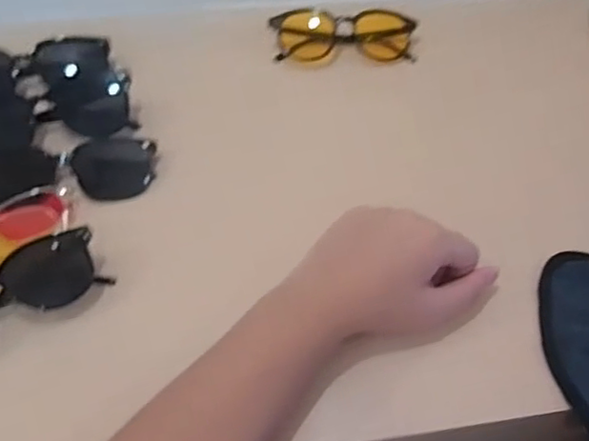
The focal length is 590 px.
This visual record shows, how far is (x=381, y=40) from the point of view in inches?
23.86

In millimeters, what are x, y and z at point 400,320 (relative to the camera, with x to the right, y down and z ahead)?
(73, 68, 384)

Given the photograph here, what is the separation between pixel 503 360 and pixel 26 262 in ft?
1.102

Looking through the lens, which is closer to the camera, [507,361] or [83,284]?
[507,361]

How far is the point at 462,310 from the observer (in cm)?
38.8

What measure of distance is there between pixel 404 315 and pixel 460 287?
44 millimetres

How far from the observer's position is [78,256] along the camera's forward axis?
0.447 metres

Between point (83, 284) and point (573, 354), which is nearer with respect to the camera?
point (573, 354)

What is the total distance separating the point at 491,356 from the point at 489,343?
10mm

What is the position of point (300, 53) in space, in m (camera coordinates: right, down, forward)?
(0.013, -0.158, 0.609)

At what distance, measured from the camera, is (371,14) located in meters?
0.604

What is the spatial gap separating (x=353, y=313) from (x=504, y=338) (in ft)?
0.375

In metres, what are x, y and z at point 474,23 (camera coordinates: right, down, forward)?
(0.185, -0.196, 0.597)

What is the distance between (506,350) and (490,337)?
15 mm

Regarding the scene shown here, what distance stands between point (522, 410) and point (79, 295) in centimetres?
31.7

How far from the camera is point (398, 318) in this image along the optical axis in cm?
38.4

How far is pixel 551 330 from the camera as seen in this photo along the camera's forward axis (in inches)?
15.26

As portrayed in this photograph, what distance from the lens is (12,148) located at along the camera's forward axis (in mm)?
647

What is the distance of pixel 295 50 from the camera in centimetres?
61.1

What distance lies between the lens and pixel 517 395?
1.216 ft
